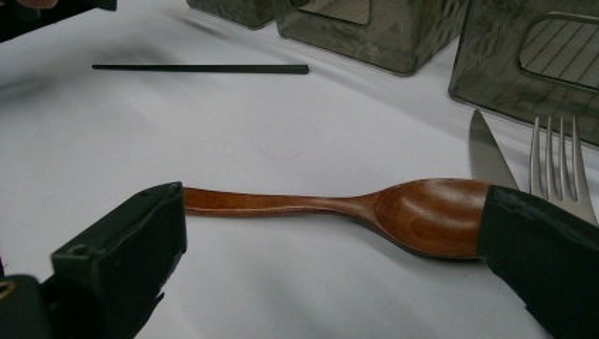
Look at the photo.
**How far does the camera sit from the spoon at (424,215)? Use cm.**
Roughly 13.5 cm

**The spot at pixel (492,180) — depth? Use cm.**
Roughly 15.6 cm

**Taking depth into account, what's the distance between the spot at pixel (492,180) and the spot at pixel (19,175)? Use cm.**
Roughly 31.4 cm

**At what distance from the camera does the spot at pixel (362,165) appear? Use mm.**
Roughly 178 mm

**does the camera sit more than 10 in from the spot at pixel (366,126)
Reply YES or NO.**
NO

